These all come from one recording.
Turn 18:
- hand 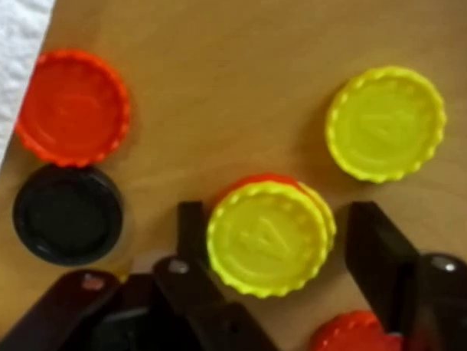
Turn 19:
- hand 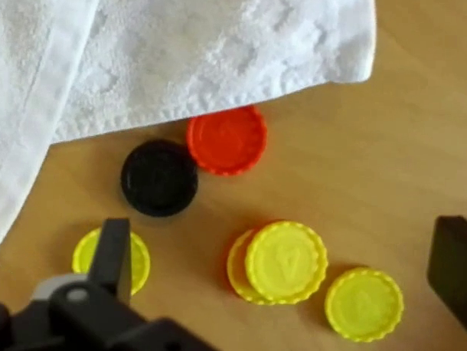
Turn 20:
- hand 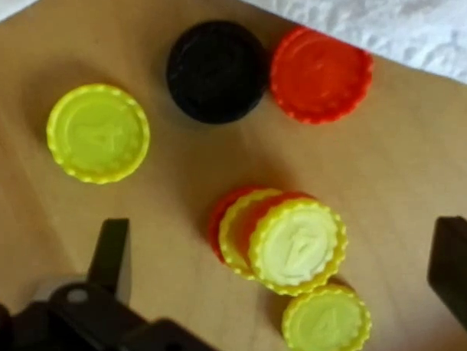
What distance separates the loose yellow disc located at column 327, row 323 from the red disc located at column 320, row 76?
90 millimeters
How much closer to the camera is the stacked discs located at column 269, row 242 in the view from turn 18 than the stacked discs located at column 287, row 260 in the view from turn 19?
58 millimeters
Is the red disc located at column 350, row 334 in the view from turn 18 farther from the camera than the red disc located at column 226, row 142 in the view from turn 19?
nope
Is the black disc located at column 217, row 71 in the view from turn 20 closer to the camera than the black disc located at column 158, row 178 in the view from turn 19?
yep
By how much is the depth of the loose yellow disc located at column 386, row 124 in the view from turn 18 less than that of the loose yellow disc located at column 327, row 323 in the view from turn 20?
50 millimeters
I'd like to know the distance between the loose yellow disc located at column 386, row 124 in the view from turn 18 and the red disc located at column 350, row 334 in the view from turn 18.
70 millimeters
